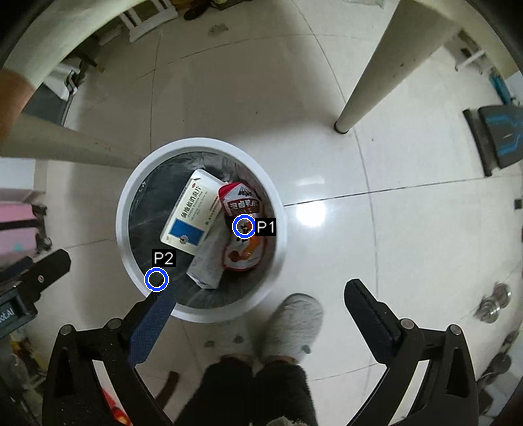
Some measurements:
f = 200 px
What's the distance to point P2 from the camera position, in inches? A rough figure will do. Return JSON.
{"result_in": 11}
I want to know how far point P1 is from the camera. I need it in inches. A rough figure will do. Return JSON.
{"result_in": 13}
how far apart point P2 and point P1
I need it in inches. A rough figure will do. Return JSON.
{"result_in": 7}
